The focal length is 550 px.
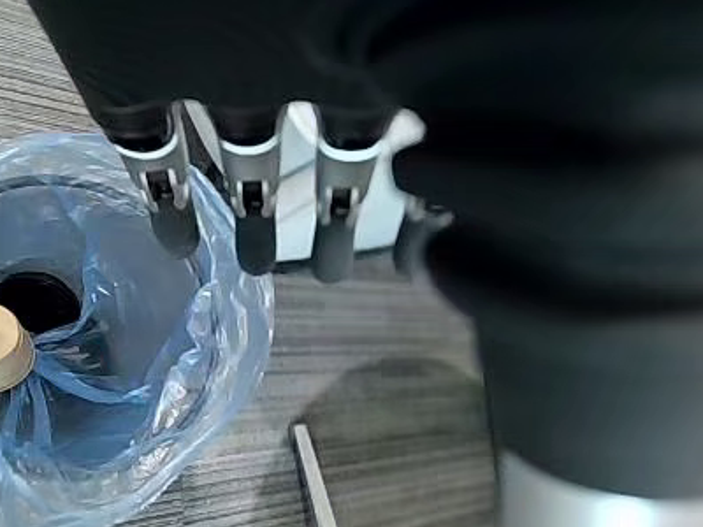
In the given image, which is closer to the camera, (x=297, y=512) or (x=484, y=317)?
(x=484, y=317)

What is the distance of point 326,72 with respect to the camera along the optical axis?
8.8 centimetres

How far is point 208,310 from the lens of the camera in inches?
17.02

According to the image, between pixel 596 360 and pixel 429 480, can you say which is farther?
pixel 429 480

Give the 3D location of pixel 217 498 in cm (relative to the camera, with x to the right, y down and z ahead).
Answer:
(-16.0, 27.8, 61.4)

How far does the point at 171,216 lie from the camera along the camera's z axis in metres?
0.171

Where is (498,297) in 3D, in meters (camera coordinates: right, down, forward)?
(0.019, 0.005, 0.073)

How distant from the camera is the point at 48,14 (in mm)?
87

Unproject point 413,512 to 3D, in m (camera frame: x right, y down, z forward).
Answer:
(0.094, 0.374, 0.783)

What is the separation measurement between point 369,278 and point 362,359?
0.409 feet

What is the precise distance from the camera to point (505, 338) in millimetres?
74

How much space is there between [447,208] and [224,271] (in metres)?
0.372

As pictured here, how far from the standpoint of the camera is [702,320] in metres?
0.062

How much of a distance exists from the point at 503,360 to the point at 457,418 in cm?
86.1

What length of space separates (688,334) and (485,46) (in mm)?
39

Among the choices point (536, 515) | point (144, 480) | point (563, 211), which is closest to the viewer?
point (563, 211)

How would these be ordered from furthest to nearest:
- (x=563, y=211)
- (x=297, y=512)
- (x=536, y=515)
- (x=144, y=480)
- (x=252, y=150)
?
(x=297, y=512) → (x=144, y=480) → (x=252, y=150) → (x=536, y=515) → (x=563, y=211)

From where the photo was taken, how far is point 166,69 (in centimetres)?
9.2

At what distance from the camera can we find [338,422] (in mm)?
736

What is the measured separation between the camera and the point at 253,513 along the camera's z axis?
0.634 m

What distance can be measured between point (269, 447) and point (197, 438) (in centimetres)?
32.0

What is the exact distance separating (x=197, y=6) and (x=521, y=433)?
0.075 metres

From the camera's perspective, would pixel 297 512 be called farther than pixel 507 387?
Yes
